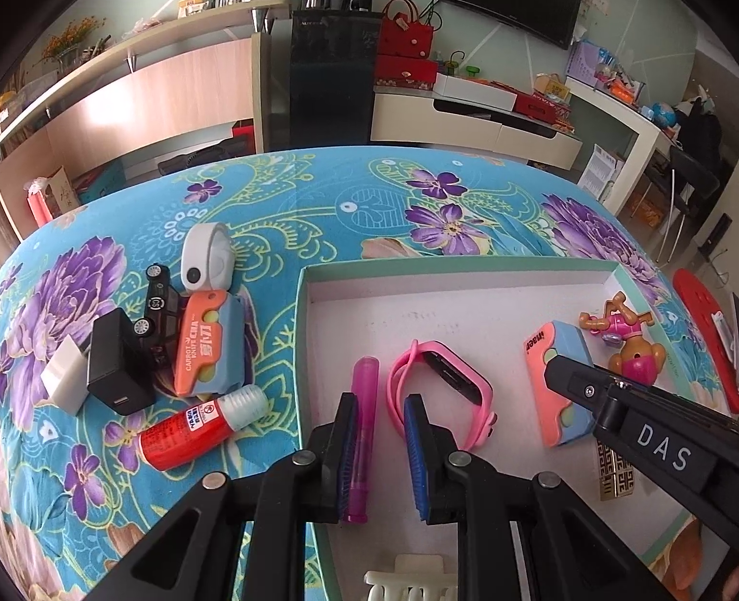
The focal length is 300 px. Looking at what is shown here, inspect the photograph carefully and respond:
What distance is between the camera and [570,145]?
129.1 centimetres

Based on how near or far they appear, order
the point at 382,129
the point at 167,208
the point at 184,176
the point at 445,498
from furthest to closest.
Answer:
the point at 382,129, the point at 184,176, the point at 167,208, the point at 445,498

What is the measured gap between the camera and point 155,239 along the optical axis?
0.709 feet

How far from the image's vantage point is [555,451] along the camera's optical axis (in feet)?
0.428

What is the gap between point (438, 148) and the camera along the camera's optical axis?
130.1 cm

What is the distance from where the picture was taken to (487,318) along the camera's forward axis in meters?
0.190

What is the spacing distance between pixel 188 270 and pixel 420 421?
0.507 feet

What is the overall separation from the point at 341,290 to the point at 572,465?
0.182 metres

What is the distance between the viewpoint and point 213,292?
0.169 metres

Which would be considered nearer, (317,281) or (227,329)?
(227,329)

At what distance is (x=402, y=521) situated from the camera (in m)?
0.109

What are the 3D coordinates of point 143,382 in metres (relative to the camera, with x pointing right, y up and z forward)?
(-0.129, -0.043, 0.127)

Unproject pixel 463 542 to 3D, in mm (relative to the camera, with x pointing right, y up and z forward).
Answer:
(23, -58, 51)

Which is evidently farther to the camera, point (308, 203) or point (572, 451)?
point (308, 203)

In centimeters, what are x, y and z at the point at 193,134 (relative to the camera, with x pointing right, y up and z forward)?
(-89.9, 86.9, 114.2)

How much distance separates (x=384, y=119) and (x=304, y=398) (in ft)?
4.135

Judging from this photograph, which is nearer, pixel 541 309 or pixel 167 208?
pixel 541 309

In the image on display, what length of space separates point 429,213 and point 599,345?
0.620 feet

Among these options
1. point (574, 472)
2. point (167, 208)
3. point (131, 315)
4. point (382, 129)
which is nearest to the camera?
point (574, 472)

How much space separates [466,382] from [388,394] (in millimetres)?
40

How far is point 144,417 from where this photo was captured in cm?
13.0

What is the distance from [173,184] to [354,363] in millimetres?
300

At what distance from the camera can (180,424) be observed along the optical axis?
11.5cm
